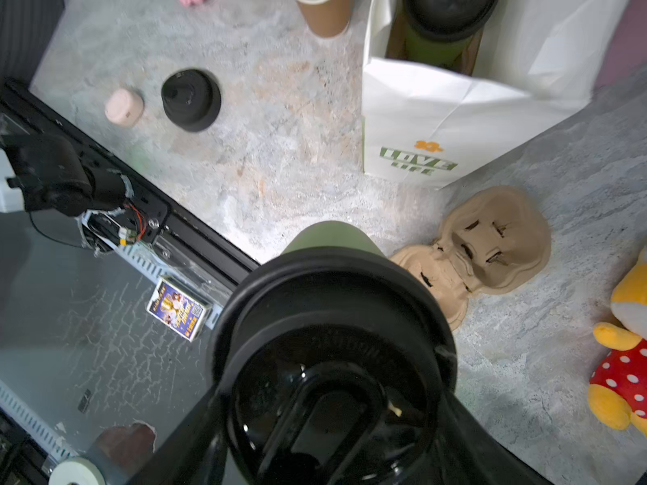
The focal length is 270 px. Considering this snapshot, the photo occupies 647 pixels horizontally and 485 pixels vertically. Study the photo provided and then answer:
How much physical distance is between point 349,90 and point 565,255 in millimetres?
365

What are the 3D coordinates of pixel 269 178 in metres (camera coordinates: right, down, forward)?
(-0.084, -0.094, 0.430)

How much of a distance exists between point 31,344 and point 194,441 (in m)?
0.688

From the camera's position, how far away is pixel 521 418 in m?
0.374

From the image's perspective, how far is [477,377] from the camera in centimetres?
38.3

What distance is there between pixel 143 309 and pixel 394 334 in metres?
0.518

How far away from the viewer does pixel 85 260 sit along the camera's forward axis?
0.490 metres

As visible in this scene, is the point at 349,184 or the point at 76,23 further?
the point at 76,23

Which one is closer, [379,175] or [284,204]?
[379,175]

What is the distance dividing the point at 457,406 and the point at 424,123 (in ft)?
0.539

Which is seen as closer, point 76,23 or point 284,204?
point 284,204

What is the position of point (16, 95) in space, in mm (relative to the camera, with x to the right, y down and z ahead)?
(-564, -253, 510)

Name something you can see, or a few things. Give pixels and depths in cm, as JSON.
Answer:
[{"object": "black sip lid", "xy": [331, 336], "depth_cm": 7.6}]

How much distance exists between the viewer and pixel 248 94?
0.432 metres

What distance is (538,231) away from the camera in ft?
1.016

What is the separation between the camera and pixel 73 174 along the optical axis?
0.356m

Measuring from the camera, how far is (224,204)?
17.49 inches

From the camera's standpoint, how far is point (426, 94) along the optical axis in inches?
5.85
